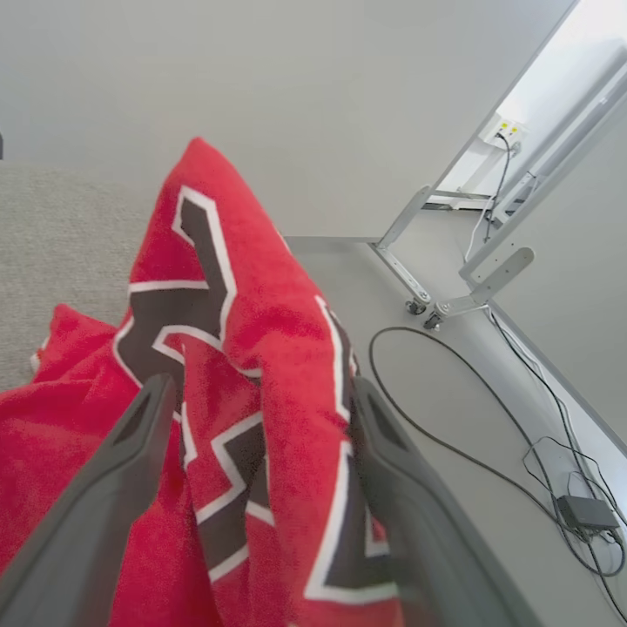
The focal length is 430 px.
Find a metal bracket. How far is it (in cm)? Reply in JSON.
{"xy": [451, 307], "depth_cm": 92.2}
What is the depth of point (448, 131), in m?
0.785
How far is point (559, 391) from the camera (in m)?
0.980
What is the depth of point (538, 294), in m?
0.877
